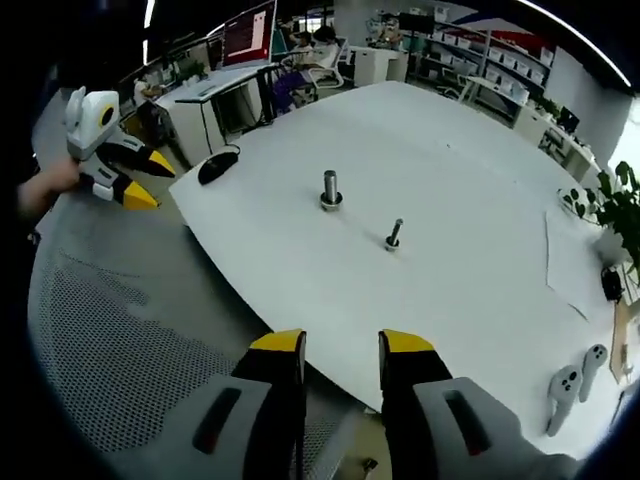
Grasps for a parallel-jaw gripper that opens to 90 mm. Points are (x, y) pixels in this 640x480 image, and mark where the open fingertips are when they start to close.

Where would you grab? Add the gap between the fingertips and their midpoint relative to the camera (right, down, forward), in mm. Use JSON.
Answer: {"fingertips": [[383, 234], [404, 241]], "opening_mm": 31, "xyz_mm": [86, -2, 285]}

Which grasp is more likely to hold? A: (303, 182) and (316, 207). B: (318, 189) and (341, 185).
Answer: B

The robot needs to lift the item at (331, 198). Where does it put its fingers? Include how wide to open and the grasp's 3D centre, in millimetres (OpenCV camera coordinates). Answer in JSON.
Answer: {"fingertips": [[318, 193], [343, 187]], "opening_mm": 39, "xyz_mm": [-2, -76, 320]}

